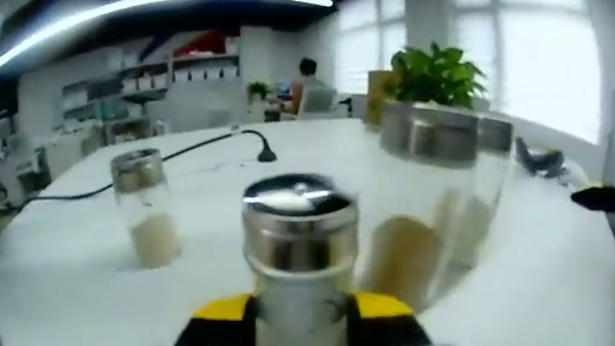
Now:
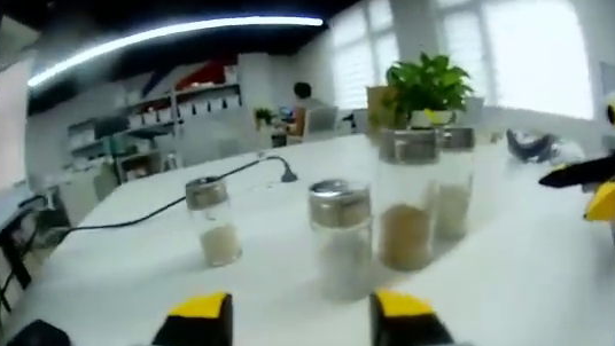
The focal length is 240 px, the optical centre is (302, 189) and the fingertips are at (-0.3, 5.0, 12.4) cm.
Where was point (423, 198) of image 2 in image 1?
[437, 210]
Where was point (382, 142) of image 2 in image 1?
[389, 124]
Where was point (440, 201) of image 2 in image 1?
[458, 215]
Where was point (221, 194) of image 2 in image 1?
[154, 173]
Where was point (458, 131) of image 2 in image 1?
[494, 124]
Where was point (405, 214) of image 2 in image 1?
[409, 230]
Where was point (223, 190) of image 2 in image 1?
[157, 169]
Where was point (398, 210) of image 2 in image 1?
[399, 224]
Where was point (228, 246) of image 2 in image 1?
[163, 243]
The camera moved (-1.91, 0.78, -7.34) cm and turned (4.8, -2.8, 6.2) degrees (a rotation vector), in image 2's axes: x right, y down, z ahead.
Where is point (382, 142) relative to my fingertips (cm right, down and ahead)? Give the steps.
Match in image 1: (389, 124)
Lens distortion: small
With the camera's turn undone = (389, 124) rotated by (-4.8, 2.8, -6.2) degrees = (394, 135)
Shift in x = 394 - 382 = 12 px
Pixels from centre = 394 - 302 = 92 px
Depth = (focal length * move right - pixels from centre * move ahead) / shift = (240 * (-1.91) - 92 * (-7.34)) / 12 = (-458.4 - (-675.28)) / 12 = 216.88 / 12 = 18.1 cm
Right of the camera ~ 6.4 cm
Down from the camera ~ -3.7 cm
From the fingertips = (right, down, depth) - fingertips = (6.4, -3.7, 18.1) - (-0.3, 5.0, 12.4) = (6.7, -8.7, 5.7) cm
If I closed now, would that point be between the fingertips? no
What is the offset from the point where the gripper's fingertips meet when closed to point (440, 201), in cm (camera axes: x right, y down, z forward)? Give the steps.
Match in image 1: (458, 215)
Lens distortion: large, but it has little effect on this depth
With the camera's turn undone = (458, 215) rotated by (-4.8, 2.8, -6.2) degrees = (480, 218)
Shift in x = 480 - 440 = 40 px
Pixels from centre = 480 - 302 = 178 px
Depth = (focal length * move right - pixels from centre * move ahead) / shift = (240 * (-1.91) - 178 * (-7.34)) / 40 = (-458.4 - (-1306.52)) / 40 = 848.12 / 40 = 21.2 cm
Right of the camera ~ 13.7 cm
Down from the camera ~ 1.2 cm
From the fingertips = (right, down, depth) - fingertips = (13.7, 1.2, 21.2) - (-0.3, 5.0, 12.4) = (14.0, -3.8, 8.8) cm
If I closed now, would that point be between the fingertips? no
